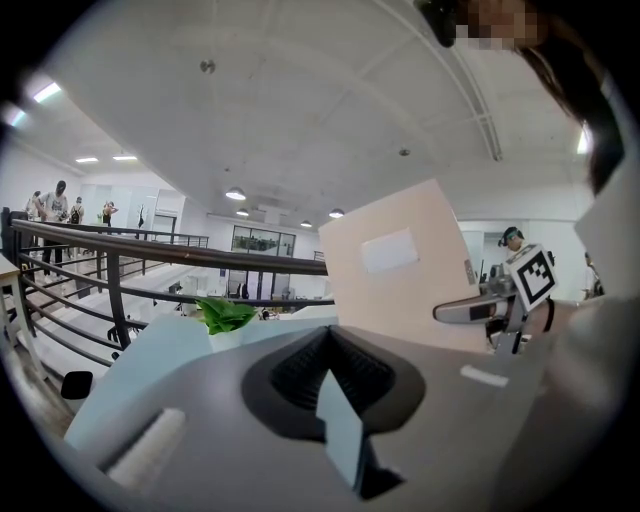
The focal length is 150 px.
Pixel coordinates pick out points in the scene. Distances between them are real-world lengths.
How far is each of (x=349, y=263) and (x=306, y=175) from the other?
416.0cm

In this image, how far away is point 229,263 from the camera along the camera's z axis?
0.567 m

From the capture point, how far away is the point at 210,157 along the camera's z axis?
2.772 metres

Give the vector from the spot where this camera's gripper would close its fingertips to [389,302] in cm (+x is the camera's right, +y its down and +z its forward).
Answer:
(10.3, 2.6, 11.9)

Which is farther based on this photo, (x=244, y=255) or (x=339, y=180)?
(x=339, y=180)

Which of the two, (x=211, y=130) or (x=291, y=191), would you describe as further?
(x=291, y=191)

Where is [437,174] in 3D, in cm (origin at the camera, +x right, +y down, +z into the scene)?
(288.8, -200.2, 296.1)

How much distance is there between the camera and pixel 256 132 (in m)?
2.393

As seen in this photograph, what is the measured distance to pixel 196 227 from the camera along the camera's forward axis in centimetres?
427.7

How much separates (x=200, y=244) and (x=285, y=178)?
12.527ft

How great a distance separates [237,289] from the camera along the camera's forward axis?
575.4 centimetres

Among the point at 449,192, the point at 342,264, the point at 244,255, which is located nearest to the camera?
the point at 342,264

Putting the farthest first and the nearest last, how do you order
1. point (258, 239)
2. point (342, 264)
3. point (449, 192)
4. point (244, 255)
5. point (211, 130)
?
point (258, 239)
point (449, 192)
point (211, 130)
point (244, 255)
point (342, 264)

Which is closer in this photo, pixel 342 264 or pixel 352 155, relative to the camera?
pixel 342 264

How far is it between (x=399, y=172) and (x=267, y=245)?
5.482 m

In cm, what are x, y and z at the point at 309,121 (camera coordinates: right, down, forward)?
(-23.0, -244.4, 223.1)

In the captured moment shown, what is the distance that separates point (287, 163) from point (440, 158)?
3.586 meters

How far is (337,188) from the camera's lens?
4.271 meters

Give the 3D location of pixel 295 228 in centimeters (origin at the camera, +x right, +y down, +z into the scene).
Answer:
(-120.8, -117.8, 673.6)

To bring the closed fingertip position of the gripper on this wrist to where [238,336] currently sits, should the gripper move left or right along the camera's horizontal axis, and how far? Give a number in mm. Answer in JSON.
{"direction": "left", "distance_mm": 217}

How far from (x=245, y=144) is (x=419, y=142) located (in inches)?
142.35

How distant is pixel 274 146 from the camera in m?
2.808

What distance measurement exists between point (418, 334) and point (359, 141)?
11.332 ft

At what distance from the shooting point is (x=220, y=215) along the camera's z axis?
528.0 centimetres

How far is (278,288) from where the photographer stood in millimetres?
6544

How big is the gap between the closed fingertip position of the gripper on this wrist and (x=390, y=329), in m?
0.161

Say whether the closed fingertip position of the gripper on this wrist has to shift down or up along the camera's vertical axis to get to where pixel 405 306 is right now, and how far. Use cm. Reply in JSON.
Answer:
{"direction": "down", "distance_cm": 3.0}
